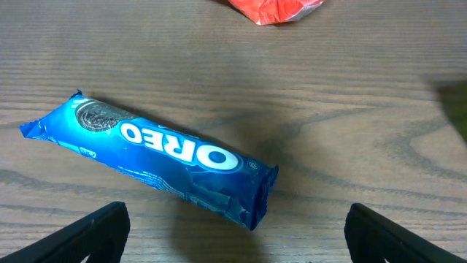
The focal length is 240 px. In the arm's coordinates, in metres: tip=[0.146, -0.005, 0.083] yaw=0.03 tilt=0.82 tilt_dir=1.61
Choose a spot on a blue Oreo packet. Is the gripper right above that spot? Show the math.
Blue Oreo packet: at (220, 179)
Going straight down, the gripper lands at: (234, 218)
Offset right in the picture ≈ -0.009 m
Offset up in the picture ≈ 0.024 m
Picture right, in the arm's axes = (cos(yaw), sin(yaw)) = (cos(0.03), sin(0.03)) = (1.000, 0.030)
Picture up, in the arm's axes = (-sin(yaw), cos(yaw)) = (-0.030, 1.000)
Move = offset right × picture right + offset up × picture up = -0.009 × (1.000, 0.030) + 0.024 × (-0.030, 1.000) = (-0.010, 0.024) m
Target = tip + move = (0.146, -0.005) + (-0.010, 0.024) = (0.136, 0.019) m
Length of the move = √((-0.010)² + 0.024²) = 0.026 m
Lined up (within 0.02 m)? 0.026 ≥ 0.02, so no
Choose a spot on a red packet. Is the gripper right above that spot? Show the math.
Red packet: at (268, 12)
Going straight down, the gripper lands at: (234, 218)
Offset right in the picture ≈ 0.032 m
Offset up in the picture ≈ 0.195 m
Picture right, in the arm's axes = (cos(yaw), sin(yaw)) = (cos(0.03), sin(0.03)) = (1.000, 0.030)
Picture up, in the arm's axes = (-sin(yaw), cos(yaw)) = (-0.030, 1.000)
Move = offset right × picture right + offset up × picture up = 0.032 × (1.000, 0.030) + 0.195 × (-0.030, 1.000) = (0.026, 0.196) m
Target = tip + move = (0.146, -0.005) + (0.026, 0.196) = (0.172, 0.191) m
Length of the move = √(0.026² + 0.196²) = 0.198 m
Lined up (within 0.02 m)? 0.198 ≥ 0.02, so no
